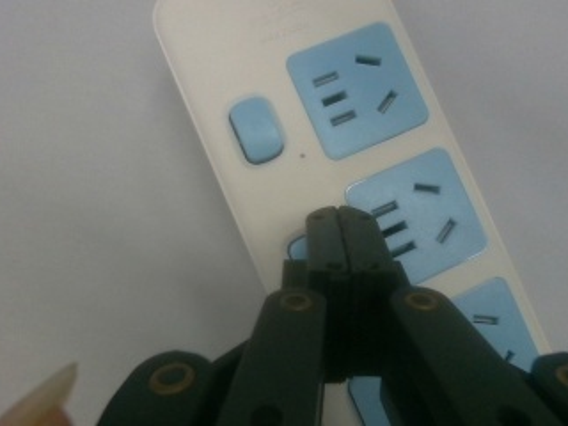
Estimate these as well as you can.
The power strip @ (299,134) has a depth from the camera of 11.2cm.
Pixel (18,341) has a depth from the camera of 13.3cm.
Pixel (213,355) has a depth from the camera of 13.5cm.
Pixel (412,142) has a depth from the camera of 11.3cm.
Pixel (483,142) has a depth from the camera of 14.4cm.
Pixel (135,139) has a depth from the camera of 14.0cm.
